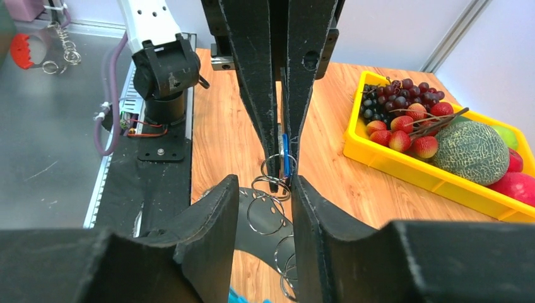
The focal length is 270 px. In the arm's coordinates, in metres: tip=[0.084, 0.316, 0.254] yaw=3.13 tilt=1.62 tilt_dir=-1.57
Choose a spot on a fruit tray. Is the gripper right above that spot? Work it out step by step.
Fruit tray: pixel (392, 162)
Spot straight below the gripper: (217, 297)
Error right in the image ≈ 0.278 m
Error up in the image ≈ 0.219 m
Image right, in the arm's axes = (cos(yaw), sin(yaw)) = (cos(3.13), sin(3.13)) = (-1.000, 0.012)
Image up, in the arm's axes = (-sin(yaw), cos(yaw)) = (-0.012, -1.000)
Move = error right · image right + error up · image up = 0.278 · (-1.000, 0.012) + 0.219 · (-0.012, -1.000) = (-0.281, -0.216) m
New position = tip + move = (0.084, 0.316) + (-0.281, -0.216) = (-0.197, 0.100) m
Length of the move = √((-0.281)² + (-0.216)²) = 0.354 m
Lined up (within 0.02 m)? 0.354 ≥ 0.02, so no
